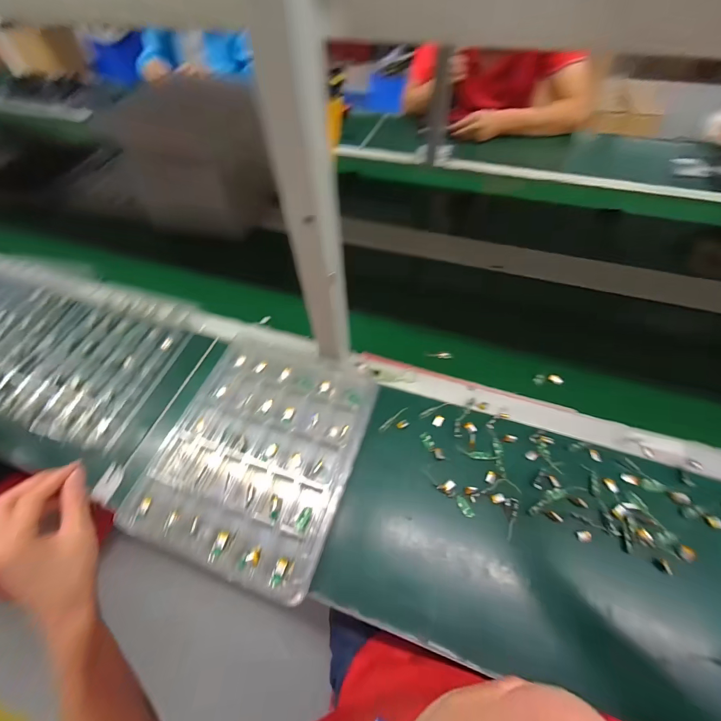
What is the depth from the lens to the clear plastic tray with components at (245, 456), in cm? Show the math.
Edge pixels: (311, 356), (214, 573)
Real span across the view ≈ 33.0 cm
Span in the image = √((311 − 214)² + (573 − 356)²) = 238 px
Focal length ≈ 330 px
Depth = focal length × real span ÷ span in the image = 330 × 33.0 ÷ 238 = 45.8 cm
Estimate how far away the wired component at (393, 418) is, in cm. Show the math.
Edge pixels: (378, 429), (407, 421)
Real span across the view ≈ 4.6 cm
Span in the image = √((407 − 378)² + (429 − 421)²) = 30 px
Depth = focal length × real span ÷ span in the image = 330 × 4.6 ÷ 30 = 50.6 cm
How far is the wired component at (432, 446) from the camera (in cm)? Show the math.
Edge pixels: (422, 433), (443, 460)
Real span across the view ≈ 5.0 cm
Span in the image = √((443 − 422)² + (460 − 433)²) = 34 px
Depth = focal length × real span ÷ span in the image = 330 × 5.0 ÷ 34 = 48.5 cm
